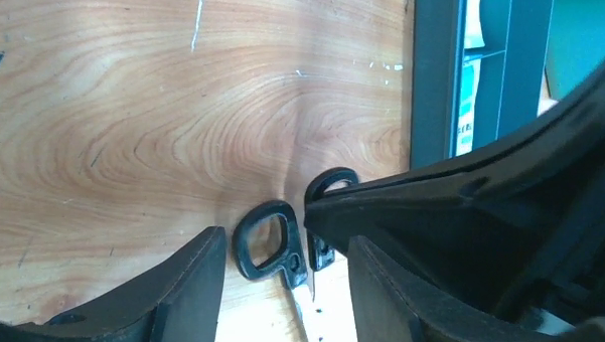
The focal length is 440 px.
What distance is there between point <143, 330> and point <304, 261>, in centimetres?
Around 14.6 cm
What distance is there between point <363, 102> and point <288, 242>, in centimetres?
Around 8.4 cm
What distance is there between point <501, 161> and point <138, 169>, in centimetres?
Around 11.2 cm
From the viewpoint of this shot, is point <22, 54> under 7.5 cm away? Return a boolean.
False
